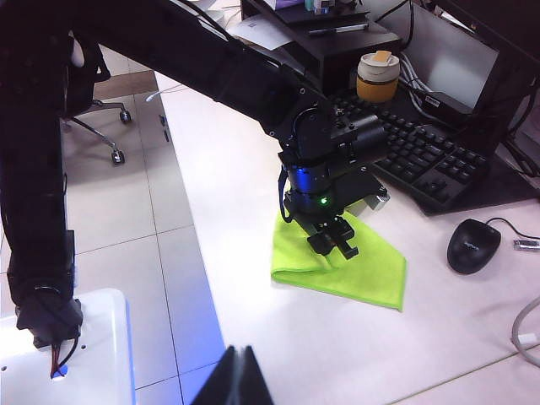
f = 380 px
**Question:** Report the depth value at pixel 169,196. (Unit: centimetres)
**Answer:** Maybe 182.9 centimetres.

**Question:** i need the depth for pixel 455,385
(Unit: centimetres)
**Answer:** It's roughly 45.5 centimetres from the lens.

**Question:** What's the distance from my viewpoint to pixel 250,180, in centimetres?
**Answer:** The depth is 71.8 centimetres.

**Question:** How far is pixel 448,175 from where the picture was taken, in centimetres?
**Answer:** Estimated at 64.9 centimetres.

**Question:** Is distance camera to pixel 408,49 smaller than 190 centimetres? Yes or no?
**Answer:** yes

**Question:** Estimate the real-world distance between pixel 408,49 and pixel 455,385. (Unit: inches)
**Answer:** Estimated: 31.7 inches.

